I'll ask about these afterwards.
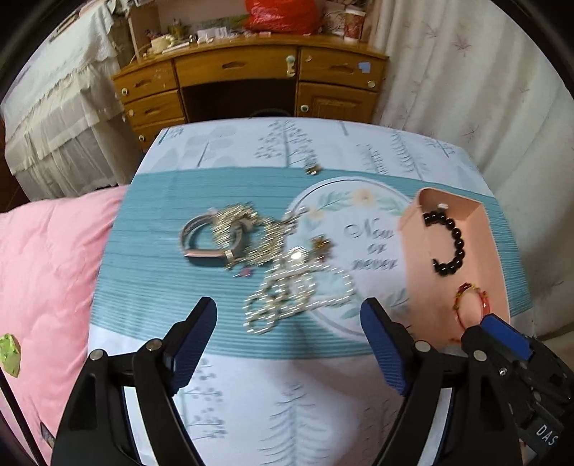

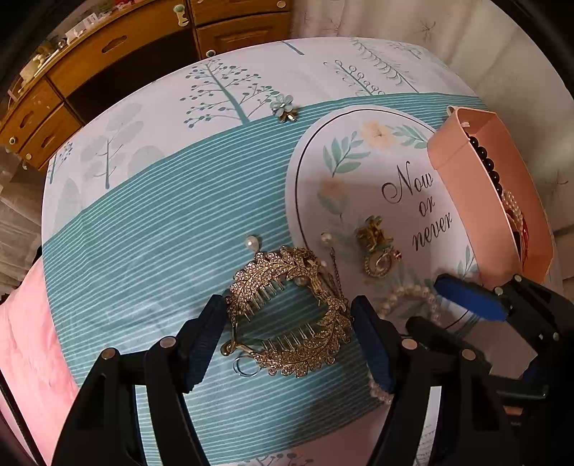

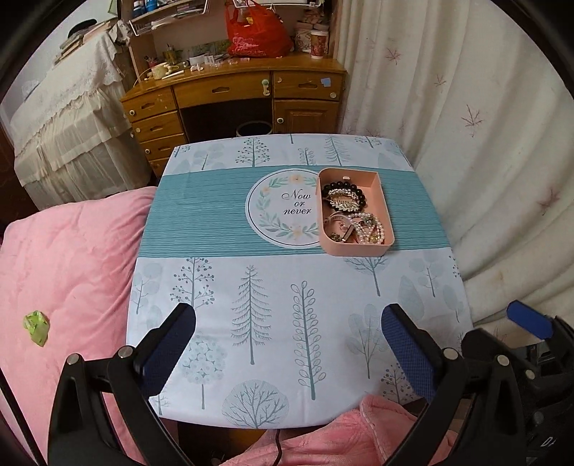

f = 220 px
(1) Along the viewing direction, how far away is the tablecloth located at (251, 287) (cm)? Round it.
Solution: roughly 35 centimetres
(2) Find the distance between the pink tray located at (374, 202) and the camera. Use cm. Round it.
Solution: roughly 43 centimetres
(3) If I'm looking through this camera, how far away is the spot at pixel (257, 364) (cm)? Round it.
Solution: roughly 29 centimetres
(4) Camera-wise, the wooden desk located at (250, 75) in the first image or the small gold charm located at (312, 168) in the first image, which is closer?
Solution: the small gold charm
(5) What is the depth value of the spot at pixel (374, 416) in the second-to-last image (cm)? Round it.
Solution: roughly 11 centimetres
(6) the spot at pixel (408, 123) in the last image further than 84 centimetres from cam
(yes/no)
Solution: no
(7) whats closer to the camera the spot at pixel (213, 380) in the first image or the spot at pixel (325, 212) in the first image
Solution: the spot at pixel (213, 380) in the first image
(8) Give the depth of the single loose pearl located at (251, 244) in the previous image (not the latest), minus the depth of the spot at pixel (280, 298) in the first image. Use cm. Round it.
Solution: -7 centimetres
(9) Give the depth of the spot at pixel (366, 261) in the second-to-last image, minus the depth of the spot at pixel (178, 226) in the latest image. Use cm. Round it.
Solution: -28 centimetres
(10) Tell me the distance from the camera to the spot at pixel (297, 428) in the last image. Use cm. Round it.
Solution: roughly 25 centimetres
